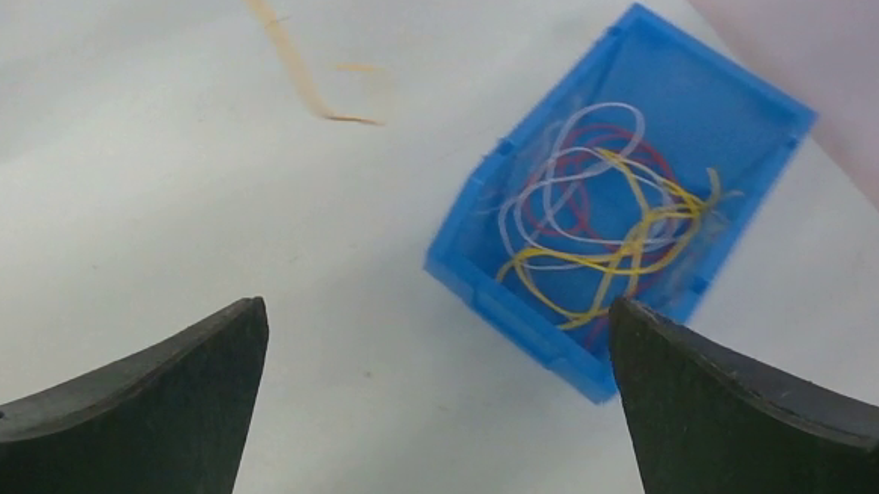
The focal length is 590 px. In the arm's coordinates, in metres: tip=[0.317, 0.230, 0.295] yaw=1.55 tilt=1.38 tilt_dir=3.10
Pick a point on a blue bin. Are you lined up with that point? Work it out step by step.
Blue bin: pixel (713, 115)
Going straight down, the gripper lands at: (397, 463)
Gap right in the picture ~ 0.228 m
Gap up in the picture ~ 0.241 m
Picture right, in the arm's axes = (cos(yaw), sin(yaw)) = (cos(1.55), sin(1.55)) = (0.021, 1.000)
Picture up, in the arm's axes = (-sin(yaw), cos(yaw)) = (-1.000, 0.021)
Move = gap right * picture right + gap up * picture up = 0.228 * (0.021, 1.000) + 0.241 * (-1.000, 0.021) = (-0.236, 0.233) m
Goal = tip + move = (0.317, 0.230) + (-0.236, 0.233) = (0.081, 0.463) m
Length of the move = sqrt((-0.236)**2 + 0.233**2) = 0.332 m
Lined up (within 0.02 m)? 0.332 >= 0.02, so no
